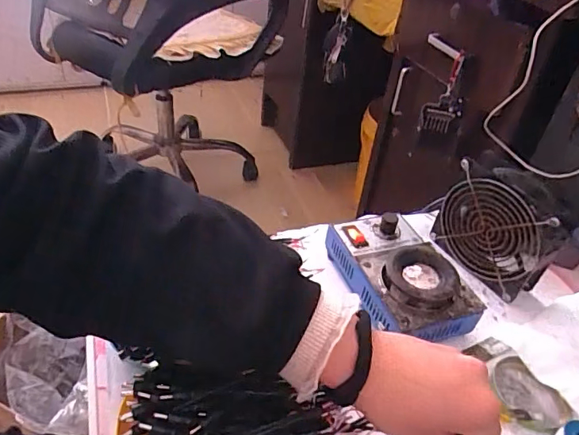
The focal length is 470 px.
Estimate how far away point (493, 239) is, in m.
0.475
